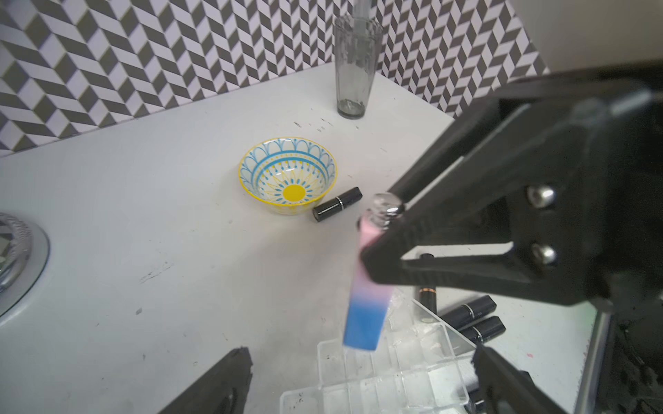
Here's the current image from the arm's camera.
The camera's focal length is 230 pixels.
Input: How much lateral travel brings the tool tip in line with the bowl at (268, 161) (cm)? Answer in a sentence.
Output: In the left-right direction, the bowl at (268, 161) is displaced from the claw by 11.6 centimeters left.
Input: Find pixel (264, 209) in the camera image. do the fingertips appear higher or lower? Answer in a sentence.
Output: In the camera image, the fingertips appear lower than pixel (264, 209).
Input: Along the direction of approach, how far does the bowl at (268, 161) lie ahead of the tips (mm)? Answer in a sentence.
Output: Looking down the gripper's axis, the fingertips are behind the bowl at (268, 161) by 262 millimeters.
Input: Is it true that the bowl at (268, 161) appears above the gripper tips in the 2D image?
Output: Yes.
